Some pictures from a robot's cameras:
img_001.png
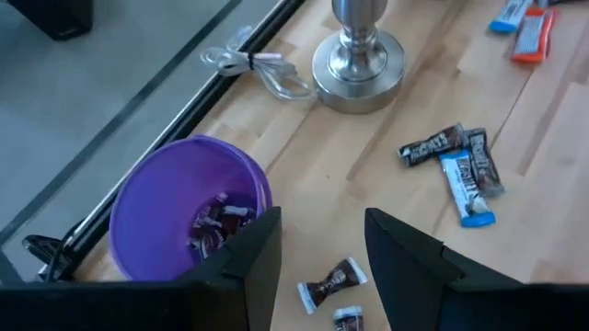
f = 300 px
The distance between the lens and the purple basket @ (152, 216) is 1.1 feet.
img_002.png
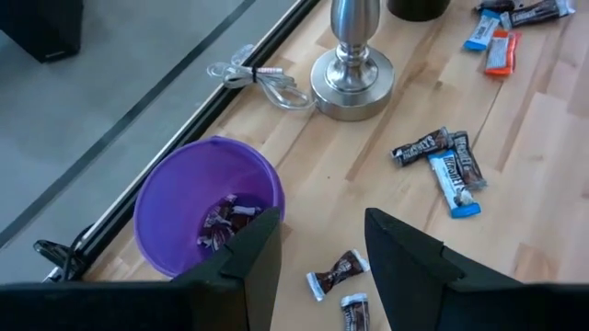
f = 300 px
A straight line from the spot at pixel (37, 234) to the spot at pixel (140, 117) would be 2.4 feet long.
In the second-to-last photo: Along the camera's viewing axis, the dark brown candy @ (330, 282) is 1.0 feet out.
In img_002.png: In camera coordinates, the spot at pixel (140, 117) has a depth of 5.4 feet.
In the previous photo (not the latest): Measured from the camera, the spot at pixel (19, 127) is 5.6 feet away.
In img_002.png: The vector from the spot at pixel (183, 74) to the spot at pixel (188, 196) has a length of 5.3 feet.
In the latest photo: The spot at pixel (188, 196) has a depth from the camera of 1.2 feet.
